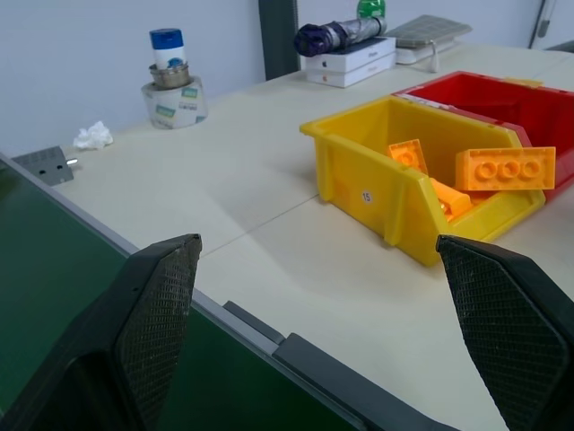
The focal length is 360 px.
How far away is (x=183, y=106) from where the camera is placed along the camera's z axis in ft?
1.78

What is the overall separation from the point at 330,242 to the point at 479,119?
16.4 cm

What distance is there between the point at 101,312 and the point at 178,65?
1.787 ft

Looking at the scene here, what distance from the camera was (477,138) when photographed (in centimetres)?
29.6

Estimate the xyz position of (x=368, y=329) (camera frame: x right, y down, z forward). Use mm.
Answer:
(51, 71, 221)

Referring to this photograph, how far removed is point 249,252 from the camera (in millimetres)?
299

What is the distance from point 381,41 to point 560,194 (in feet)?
1.60

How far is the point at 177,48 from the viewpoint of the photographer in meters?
0.52

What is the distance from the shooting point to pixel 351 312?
0.771 feet

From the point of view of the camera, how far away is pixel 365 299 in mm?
243

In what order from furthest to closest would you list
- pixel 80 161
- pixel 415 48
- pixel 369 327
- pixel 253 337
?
pixel 415 48
pixel 80 161
pixel 369 327
pixel 253 337

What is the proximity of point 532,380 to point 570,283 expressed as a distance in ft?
0.76

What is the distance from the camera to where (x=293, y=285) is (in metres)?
0.26

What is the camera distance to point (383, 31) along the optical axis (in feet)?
2.40

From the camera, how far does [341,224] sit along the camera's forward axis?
1.052 feet

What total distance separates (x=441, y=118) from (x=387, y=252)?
0.14m

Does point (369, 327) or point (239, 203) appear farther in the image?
point (239, 203)

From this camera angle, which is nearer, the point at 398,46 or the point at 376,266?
the point at 376,266

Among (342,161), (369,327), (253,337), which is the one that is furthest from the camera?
(342,161)

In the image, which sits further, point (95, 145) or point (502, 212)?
point (95, 145)

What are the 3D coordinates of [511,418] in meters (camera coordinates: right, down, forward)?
(0.045, 0.041, 0.070)

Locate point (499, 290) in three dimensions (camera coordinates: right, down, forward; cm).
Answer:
(4.5, 1.6, 7.4)

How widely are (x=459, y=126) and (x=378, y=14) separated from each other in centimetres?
56.4
